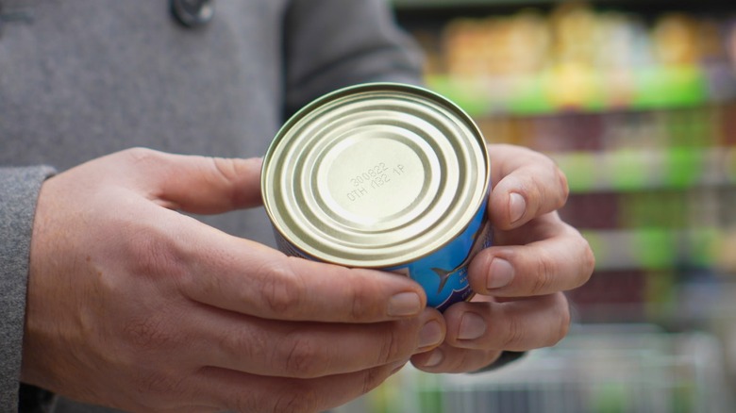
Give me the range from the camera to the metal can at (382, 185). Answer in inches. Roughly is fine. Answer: 16
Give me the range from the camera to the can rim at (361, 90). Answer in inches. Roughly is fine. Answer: 17
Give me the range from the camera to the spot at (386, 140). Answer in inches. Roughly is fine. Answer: 17
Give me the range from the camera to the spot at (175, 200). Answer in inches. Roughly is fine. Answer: 17
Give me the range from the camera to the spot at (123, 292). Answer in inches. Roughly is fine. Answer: 15
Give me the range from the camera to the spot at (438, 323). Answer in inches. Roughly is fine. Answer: 16
